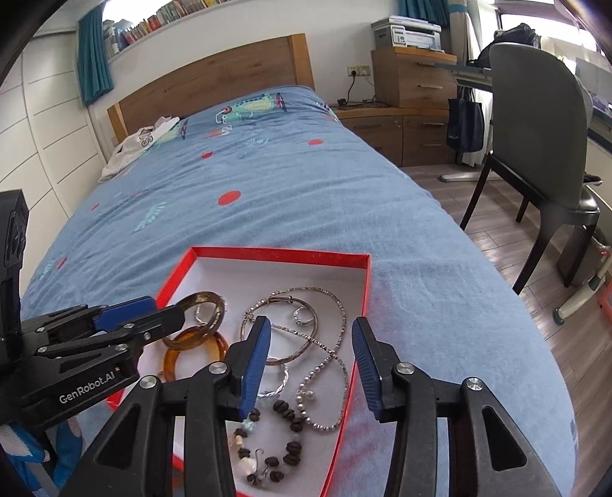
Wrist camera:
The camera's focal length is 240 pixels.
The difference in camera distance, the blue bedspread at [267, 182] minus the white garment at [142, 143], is -625 millimetres.
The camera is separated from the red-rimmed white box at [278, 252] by 221 millimetres.
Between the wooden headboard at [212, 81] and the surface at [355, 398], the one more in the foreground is the surface at [355, 398].
